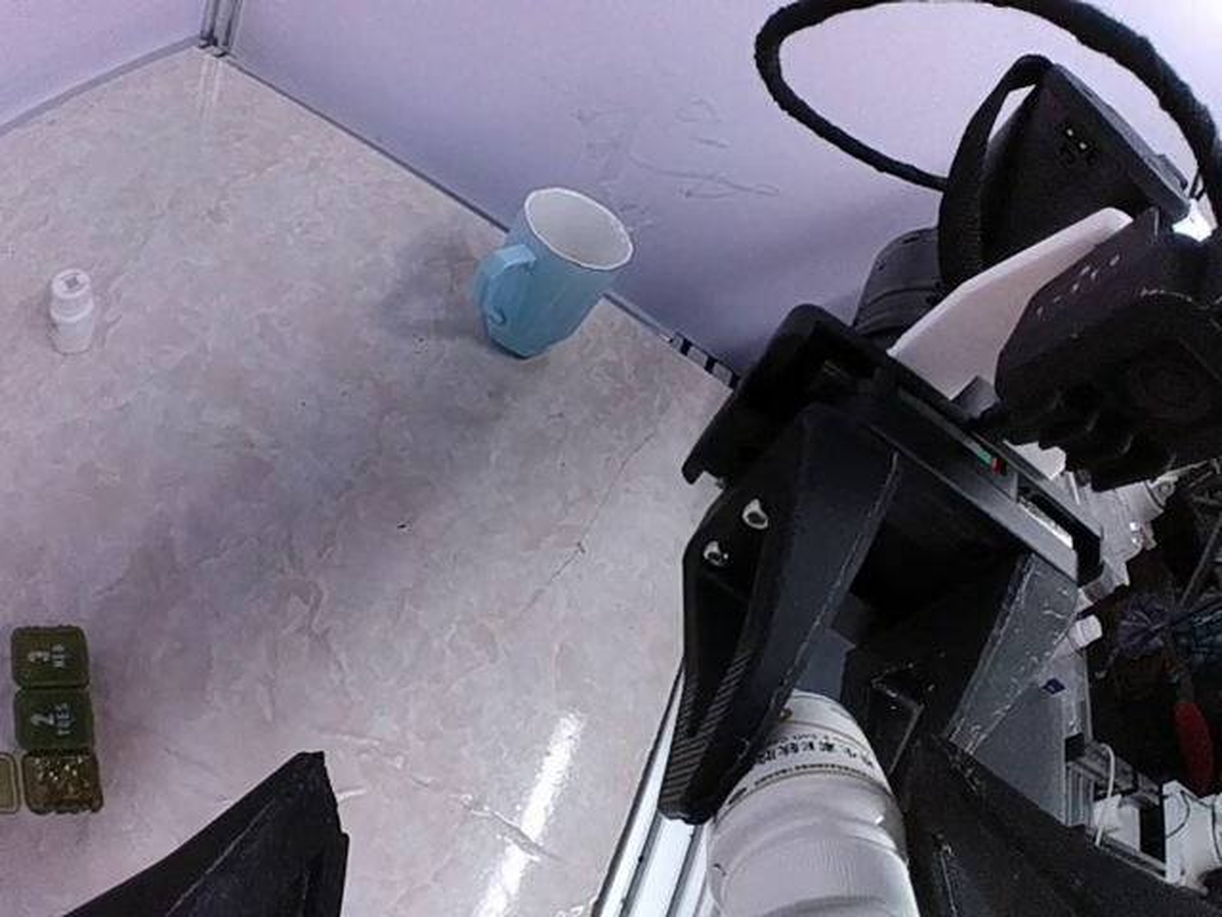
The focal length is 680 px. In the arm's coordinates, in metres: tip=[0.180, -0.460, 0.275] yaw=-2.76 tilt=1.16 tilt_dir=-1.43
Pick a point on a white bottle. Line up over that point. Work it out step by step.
White bottle: pixel (808, 835)
Where the gripper would land: (366, 851)
Error right in the picture: about 0.020 m
Error up in the picture: about -0.009 m, ignoring height (the point only appears above the landing spot because of the viewpoint)
Picture right, in the arm's axes = (cos(yaw), sin(yaw)) = (cos(-2.76), sin(-2.76)) = (-0.928, -0.372)
Picture up, in the arm's axes = (-sin(yaw), cos(yaw)) = (0.372, -0.928)
Move = error right * picture right + error up * picture up = 0.020 * (-0.928, -0.372) + (-0.009) * (0.372, -0.928) = (-0.022, 0.001) m
New position = tip + move = (0.180, -0.460) + (-0.022, 0.001) = (0.158, -0.459) m
Distance to move = sqrt((-0.022)^2 + 0.001^2) = 0.022 m
Lined up to begin with (within 0.02 m)? 0.022 >= 0.02, so no
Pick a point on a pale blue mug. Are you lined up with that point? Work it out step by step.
Pale blue mug: pixel (562, 256)
Where the gripper would land: (366, 851)
Error right in the picture: about 0.045 m
Error up in the picture: about 0.337 m
Picture right, in the arm's axes = (cos(yaw), sin(yaw)) = (cos(-2.76), sin(-2.76)) = (-0.928, -0.372)
Picture up, in the arm's axes = (-sin(yaw), cos(yaw)) = (0.372, -0.928)
Move = error right * picture right + error up * picture up = 0.045 * (-0.928, -0.372) + 0.337 * (0.372, -0.928) = (0.084, -0.329) m
New position = tip + move = (0.180, -0.460) + (0.084, -0.329) = (0.264, -0.789) m
Distance to move = sqrt(0.084^2 + (-0.329)^2) = 0.340 m
Lined up (within 0.02 m)? 0.340 >= 0.02, so no
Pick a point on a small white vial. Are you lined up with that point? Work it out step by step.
Small white vial: pixel (73, 310)
Where the gripper would land: (366, 851)
Error right in the picture: about -0.240 m
Error up in the picture: about 0.241 m
Picture right, in the arm's axes = (cos(yaw), sin(yaw)) = (cos(-2.76), sin(-2.76)) = (-0.928, -0.372)
Picture up, in the arm's axes = (-sin(yaw), cos(yaw)) = (0.372, -0.928)
Move = error right * picture right + error up * picture up = -0.240 * (-0.928, -0.372) + 0.241 * (0.372, -0.928) = (0.312, -0.134) m
New position = tip + move = (0.180, -0.460) + (0.312, -0.134) = (0.492, -0.594) m
Distance to move = sqrt(0.312^2 + (-0.134)^2) = 0.340 m
Lined up (within 0.02 m)? 0.340 >= 0.02, so no
